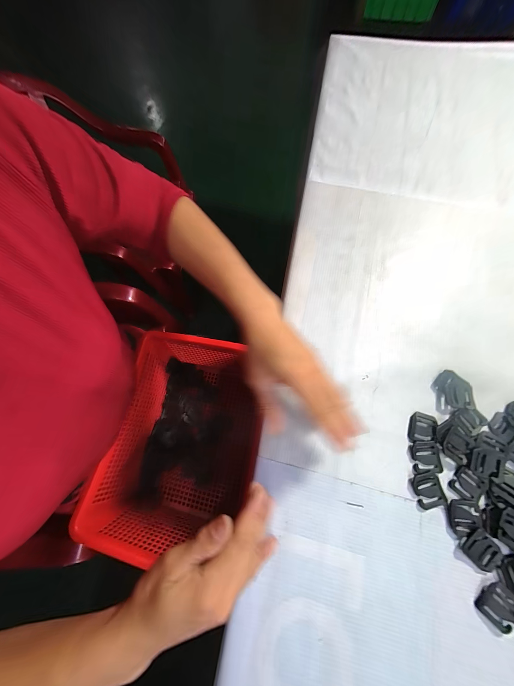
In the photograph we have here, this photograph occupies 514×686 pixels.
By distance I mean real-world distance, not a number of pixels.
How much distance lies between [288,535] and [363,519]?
0.272 ft

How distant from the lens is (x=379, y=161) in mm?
412

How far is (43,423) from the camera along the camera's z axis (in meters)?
0.169

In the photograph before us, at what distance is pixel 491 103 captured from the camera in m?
0.452

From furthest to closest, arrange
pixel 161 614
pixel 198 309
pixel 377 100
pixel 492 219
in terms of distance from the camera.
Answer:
1. pixel 198 309
2. pixel 377 100
3. pixel 492 219
4. pixel 161 614

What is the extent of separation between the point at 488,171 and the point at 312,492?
605mm

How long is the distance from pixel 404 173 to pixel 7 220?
0.543 meters

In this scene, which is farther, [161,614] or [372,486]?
[372,486]

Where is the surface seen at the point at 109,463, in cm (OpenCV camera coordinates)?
(-21.9, 17.9, 34.3)

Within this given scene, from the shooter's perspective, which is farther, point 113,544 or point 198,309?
point 198,309

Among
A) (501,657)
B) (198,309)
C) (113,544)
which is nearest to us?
(501,657)

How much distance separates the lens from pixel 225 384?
447 millimetres

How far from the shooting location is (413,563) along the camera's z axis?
240 millimetres

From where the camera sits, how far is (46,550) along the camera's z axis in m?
0.353

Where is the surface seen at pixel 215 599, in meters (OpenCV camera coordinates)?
(-0.031, 0.192, 0.174)

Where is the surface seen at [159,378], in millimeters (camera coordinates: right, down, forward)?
(-179, 65, 426)

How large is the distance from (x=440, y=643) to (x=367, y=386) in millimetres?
245

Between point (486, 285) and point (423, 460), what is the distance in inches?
10.84

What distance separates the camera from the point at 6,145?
0.456 feet

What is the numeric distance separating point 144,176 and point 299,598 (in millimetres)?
475

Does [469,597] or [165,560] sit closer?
[165,560]

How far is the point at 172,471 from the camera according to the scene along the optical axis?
1.323ft

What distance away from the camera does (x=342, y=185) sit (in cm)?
39.7
